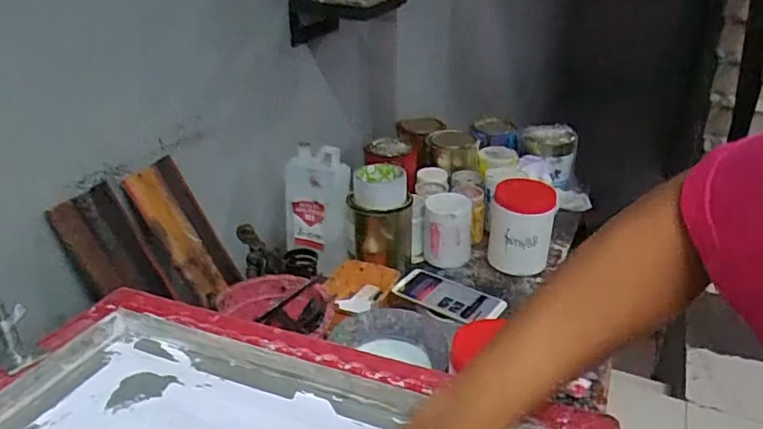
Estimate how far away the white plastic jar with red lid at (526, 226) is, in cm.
98.4
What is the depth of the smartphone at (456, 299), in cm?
84.2
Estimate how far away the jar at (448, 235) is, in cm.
100.0
